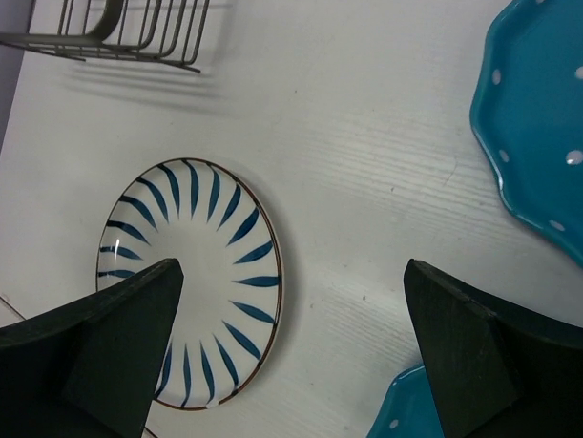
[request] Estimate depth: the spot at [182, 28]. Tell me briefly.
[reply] From the lens, the spot at [182, 28] is about 13.4in away.
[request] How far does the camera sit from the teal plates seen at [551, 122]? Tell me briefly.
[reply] The estimated depth of the teal plates seen at [551, 122] from the camera is 7.8in.
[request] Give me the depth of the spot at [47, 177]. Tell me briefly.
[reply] The estimated depth of the spot at [47, 177] from the camera is 17.2in.
